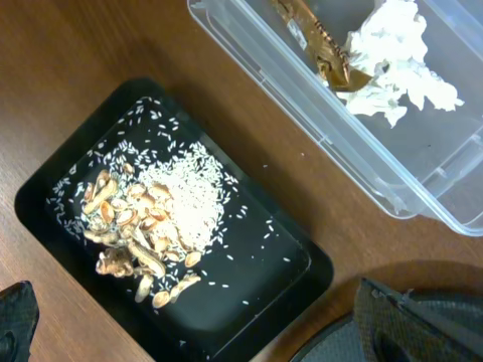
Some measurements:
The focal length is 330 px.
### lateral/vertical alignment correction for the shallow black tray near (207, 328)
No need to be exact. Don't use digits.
One centimetre right and twenty-two centimetres down.

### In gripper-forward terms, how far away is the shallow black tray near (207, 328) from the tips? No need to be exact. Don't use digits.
Seventeen centimetres.

